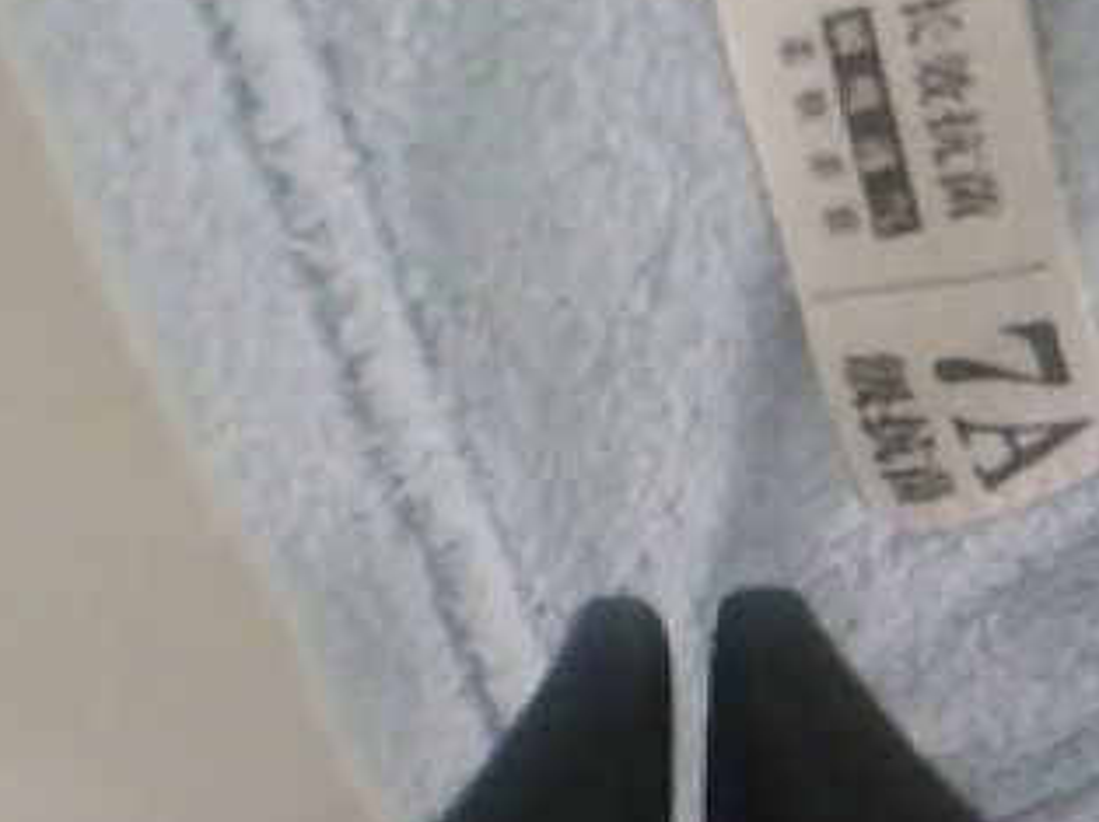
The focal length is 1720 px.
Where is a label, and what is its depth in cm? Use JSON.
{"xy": [901, 110], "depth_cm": 12.0}
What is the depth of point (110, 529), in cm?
15.0
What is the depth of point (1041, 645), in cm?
14.0
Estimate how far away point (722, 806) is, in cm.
10.0
